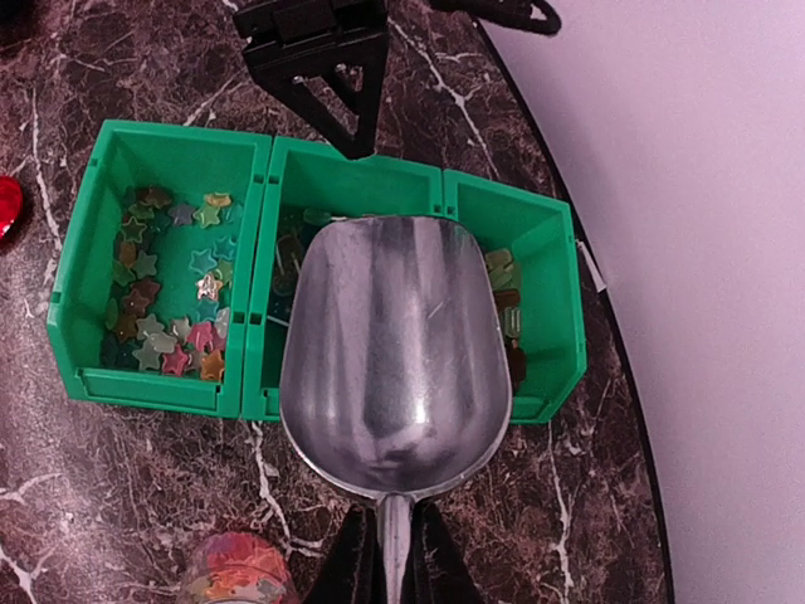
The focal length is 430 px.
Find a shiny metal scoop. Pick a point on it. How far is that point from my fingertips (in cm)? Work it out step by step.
Where the fingertips would meet: pixel (392, 521), depth ≈ 9.4 cm
Shiny metal scoop: pixel (395, 389), depth ≈ 9.1 cm
Ahead = object depth - fingertip depth = 9.1 - 9.4 = -0.3 cm
Right of the fingertips ≈ 0.1 cm
Down from the fingertips ≈ -3.3 cm
Straight-line distance = √(ahead² + right² + down²) = √((-0.3)² + 0.1² + (-3.3)²) = 3.3 cm
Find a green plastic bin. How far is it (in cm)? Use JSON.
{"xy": [194, 162], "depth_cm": 26.8}
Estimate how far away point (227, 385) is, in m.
0.240
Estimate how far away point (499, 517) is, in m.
0.333
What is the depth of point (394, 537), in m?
0.075
